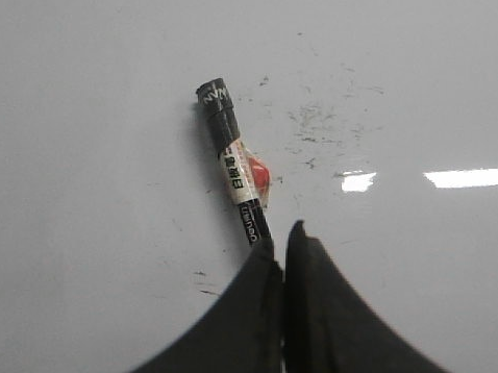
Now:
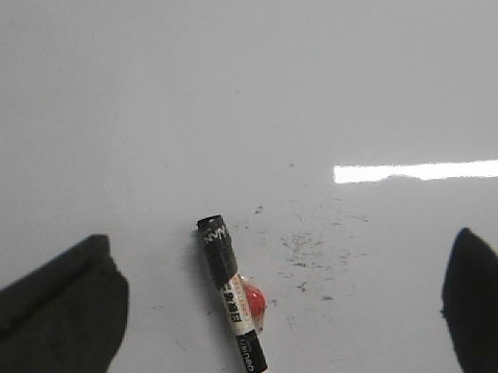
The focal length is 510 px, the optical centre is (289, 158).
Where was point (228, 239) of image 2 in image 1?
[230, 102]
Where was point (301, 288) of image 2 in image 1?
[310, 164]
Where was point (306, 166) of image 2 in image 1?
[316, 35]
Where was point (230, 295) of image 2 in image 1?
[232, 160]
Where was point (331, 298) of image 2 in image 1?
[343, 175]
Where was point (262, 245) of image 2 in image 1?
[267, 119]
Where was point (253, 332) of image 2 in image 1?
[257, 202]
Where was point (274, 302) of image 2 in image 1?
[280, 179]
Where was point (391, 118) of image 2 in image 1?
out of view
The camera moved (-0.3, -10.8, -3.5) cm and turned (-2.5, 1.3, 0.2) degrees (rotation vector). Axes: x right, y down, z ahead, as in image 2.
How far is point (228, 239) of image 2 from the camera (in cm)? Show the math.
Match in image 1: (230, 102)
Lens distortion: small
Corrected for the turn = (230, 102) rotated by (2.5, -1.3, -0.2) degrees = (218, 79)
Parallax in y = 79 − 239 = -160 px
Pixels from centre = 79 − 158 = -79 px
Depth = (focal length × move down − pixels from centre × move ahead) ÷ parallax = (510 × (-10.8) − (-79) × (-3.5)) ÷ (-160) = (-5508 − 276.5) ÷ (-160) = -5784.5 ÷ (-160) = 36.2 cm
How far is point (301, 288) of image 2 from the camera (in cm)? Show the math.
Match in image 1: (310, 164)
Lens distortion: small
Corrected for the turn = (310, 164) rotated by (2.5, -1.3, -0.2) degrees = (298, 142)
Parallax in y = 142 − 288 = -146 px
Pixels from centre = 142 − 158 = -16 px
Depth = (focal length × move down − pixels from centre × move ahead) ÷ parallax = (510 × (-10.8) − (-16) × (-3.5)) ÷ (-146) = (-5508 − 56) ÷ (-146) = -5564 ÷ (-146) = 38.1 cm
